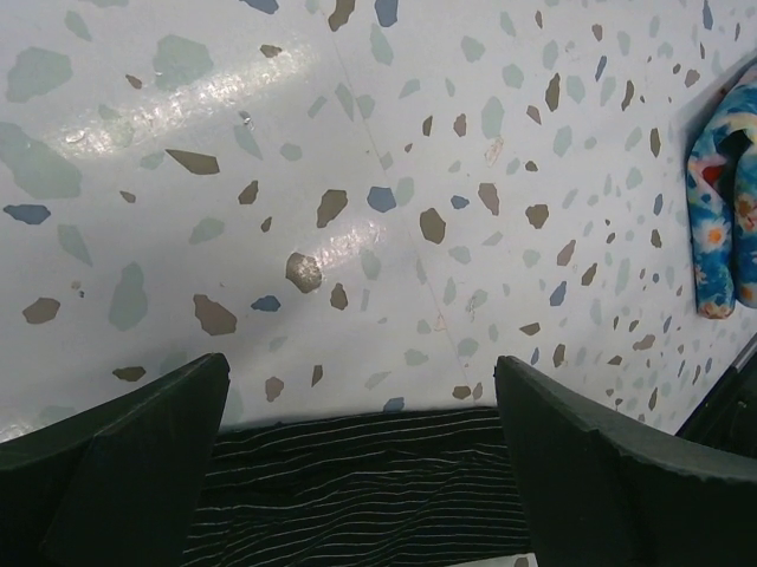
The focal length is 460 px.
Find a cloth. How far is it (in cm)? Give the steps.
Location: (722, 176)
Endpoints: (721, 102), (721, 318)
Size in the image = 318 − 102 = 216 px
Actual size ≈ 17.5 cm
Distance = focal length × actual size ÷ size in the image = 460 × 17.5 ÷ 216 = 37.3 cm
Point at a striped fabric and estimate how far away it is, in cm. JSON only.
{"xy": [385, 489], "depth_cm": 23.9}
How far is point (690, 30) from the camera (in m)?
0.32
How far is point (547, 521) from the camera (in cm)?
10.2
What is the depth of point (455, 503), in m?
0.26
